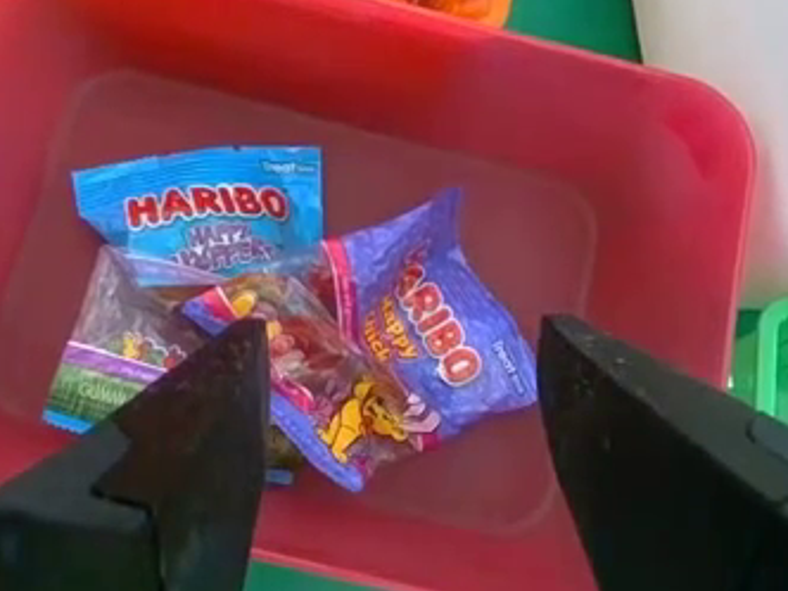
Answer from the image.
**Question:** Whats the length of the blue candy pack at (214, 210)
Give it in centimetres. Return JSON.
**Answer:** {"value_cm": 6.8}

